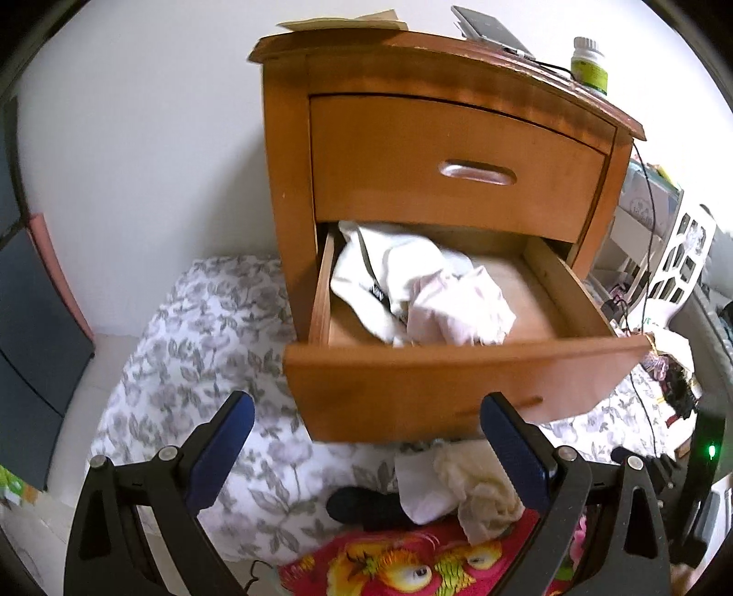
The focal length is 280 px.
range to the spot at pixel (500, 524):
20.7 cm.
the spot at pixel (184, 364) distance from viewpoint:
47.7 cm.
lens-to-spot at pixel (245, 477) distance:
34.1 cm.
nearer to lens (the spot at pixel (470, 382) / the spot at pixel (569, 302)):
The spot at pixel (470, 382).
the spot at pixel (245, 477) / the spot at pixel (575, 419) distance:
58.4 cm.
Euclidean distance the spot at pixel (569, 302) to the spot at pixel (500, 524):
31.4 cm.
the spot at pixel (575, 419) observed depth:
40.0 cm.
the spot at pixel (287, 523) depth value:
29.8 cm.
